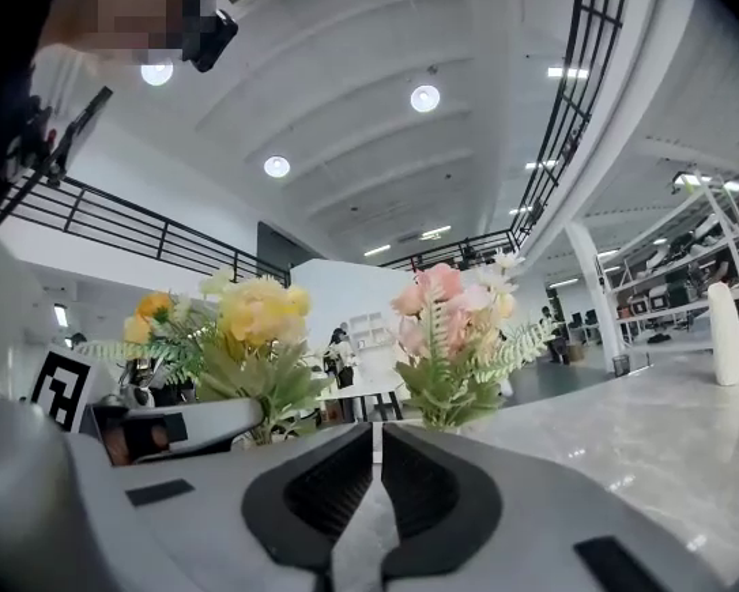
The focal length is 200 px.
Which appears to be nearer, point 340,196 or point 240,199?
point 240,199

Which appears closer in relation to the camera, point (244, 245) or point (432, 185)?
point (244, 245)

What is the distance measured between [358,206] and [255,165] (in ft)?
9.150

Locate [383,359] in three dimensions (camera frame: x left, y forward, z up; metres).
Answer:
(-0.233, 3.466, -1.116)

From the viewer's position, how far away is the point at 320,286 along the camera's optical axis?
4071mm

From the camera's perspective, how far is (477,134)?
3.742 metres

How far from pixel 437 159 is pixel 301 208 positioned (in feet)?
12.097

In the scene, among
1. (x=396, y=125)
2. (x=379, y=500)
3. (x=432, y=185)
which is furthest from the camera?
(x=432, y=185)

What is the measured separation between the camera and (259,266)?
410.2 cm

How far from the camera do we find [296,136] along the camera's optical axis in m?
3.631

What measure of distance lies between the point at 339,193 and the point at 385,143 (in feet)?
5.552

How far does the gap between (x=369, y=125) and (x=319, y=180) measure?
1701 millimetres

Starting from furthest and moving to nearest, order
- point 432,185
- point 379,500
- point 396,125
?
point 432,185 > point 396,125 > point 379,500

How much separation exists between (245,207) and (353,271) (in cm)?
280.8

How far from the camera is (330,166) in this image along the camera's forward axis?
4.433 metres

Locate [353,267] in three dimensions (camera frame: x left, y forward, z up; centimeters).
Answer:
(32.2, 404.9, 56.4)

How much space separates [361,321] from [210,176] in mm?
4086

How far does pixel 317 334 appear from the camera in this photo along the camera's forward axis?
385.6 cm

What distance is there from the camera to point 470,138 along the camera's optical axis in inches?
153.95

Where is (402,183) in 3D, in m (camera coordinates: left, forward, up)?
(-0.830, 5.109, 3.002)

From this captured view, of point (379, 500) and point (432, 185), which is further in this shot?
point (432, 185)

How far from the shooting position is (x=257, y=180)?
417.8 cm

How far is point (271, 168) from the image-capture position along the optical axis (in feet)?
11.291
